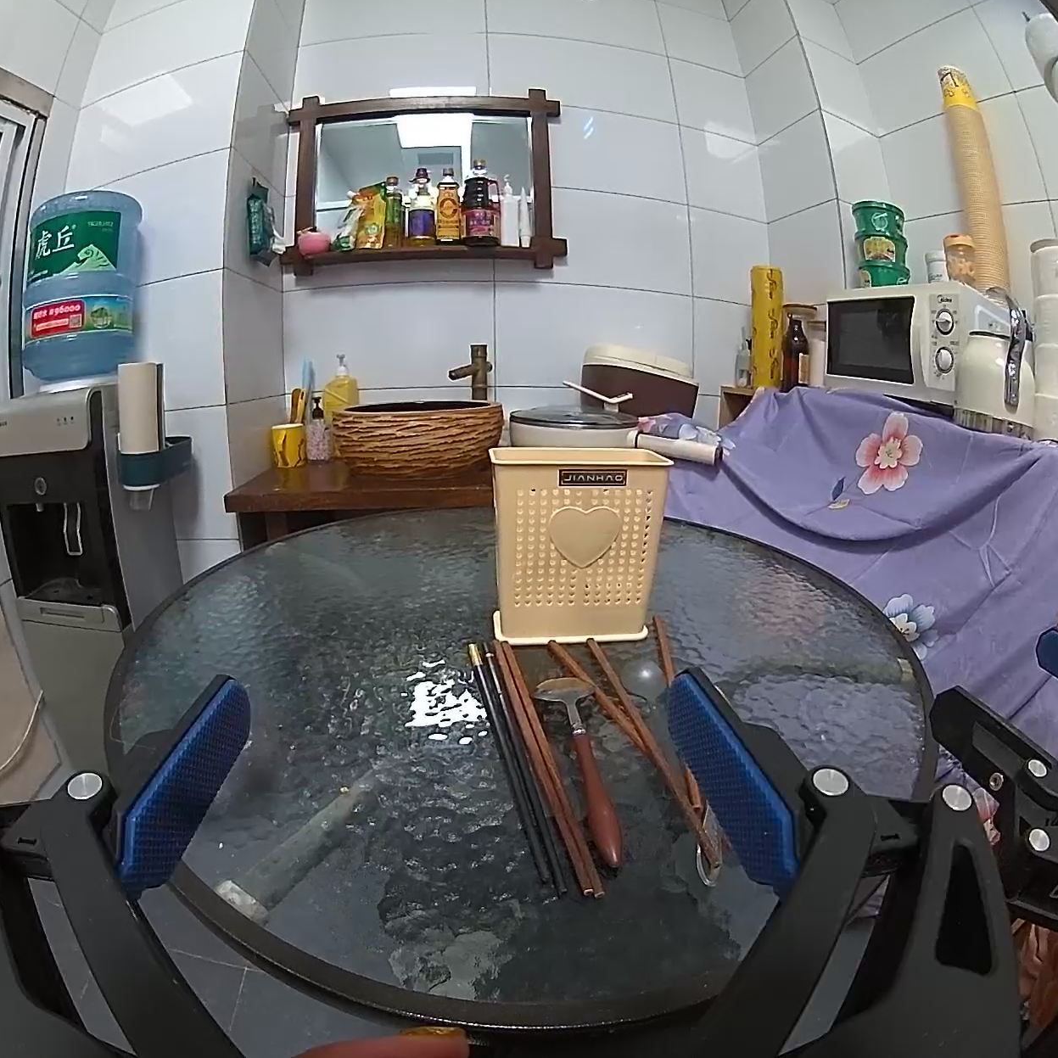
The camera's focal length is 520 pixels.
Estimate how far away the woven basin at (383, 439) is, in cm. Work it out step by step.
Real size ≈ 35.2 cm
Edge pixels: (336, 443), (499, 436)
Apparent size = √((499 − 336)² + (443 − 436)²) = 163 px
Depth = focal length × real size ÷ apparent size = 520 × 35.2 ÷ 163 = 112.3 cm
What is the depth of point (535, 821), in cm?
24.7
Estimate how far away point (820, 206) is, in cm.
97.8
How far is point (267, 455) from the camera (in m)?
1.259
